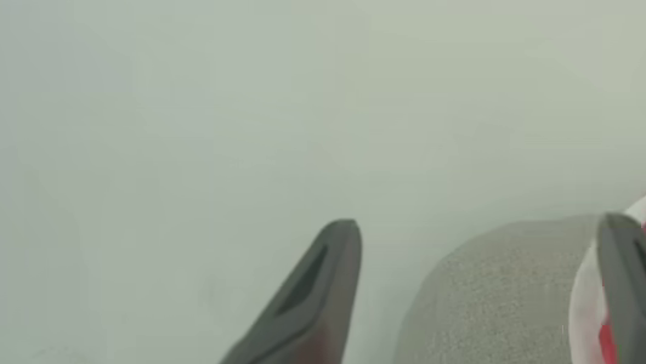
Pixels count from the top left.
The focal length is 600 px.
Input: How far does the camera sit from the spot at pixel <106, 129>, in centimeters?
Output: 53.5
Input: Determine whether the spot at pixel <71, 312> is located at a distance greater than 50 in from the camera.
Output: no
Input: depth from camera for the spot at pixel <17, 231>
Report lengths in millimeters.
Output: 605
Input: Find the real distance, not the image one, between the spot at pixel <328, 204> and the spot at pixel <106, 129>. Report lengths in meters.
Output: 0.189
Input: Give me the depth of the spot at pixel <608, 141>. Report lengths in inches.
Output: 18.8
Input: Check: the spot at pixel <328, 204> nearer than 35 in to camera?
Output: yes
